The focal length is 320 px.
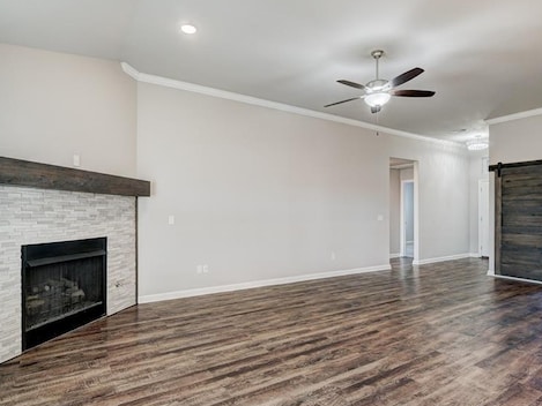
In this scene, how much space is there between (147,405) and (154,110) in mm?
3673

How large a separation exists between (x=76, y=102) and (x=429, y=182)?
758cm

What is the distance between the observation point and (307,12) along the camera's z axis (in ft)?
9.99

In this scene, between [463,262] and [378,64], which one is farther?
[463,262]

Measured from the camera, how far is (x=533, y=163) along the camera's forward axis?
582 centimetres

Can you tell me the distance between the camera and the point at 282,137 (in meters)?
5.67

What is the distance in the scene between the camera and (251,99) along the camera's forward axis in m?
5.30

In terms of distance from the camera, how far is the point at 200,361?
8.68ft

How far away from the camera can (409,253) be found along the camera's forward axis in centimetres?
942

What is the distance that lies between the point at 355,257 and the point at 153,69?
16.2ft

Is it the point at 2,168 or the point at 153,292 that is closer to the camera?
the point at 2,168

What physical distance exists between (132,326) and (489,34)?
4.87m

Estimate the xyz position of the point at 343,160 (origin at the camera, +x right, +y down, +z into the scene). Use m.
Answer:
(1.46, -0.83, 6.46)

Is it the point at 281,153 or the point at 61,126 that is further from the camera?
the point at 281,153

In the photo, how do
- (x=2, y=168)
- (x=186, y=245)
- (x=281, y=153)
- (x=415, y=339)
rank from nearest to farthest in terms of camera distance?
(x=2, y=168), (x=415, y=339), (x=186, y=245), (x=281, y=153)

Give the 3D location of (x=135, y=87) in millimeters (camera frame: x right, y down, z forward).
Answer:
(-1810, -1543, 4331)

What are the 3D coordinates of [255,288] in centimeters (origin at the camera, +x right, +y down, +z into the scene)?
(-25, 141, 514)

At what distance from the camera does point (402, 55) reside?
3834 millimetres

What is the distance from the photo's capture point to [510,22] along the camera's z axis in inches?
125

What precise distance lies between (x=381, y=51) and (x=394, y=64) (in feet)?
1.38

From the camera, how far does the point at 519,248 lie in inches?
233

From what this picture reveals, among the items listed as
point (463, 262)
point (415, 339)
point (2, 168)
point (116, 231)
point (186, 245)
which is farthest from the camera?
point (463, 262)

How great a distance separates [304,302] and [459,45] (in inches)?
141
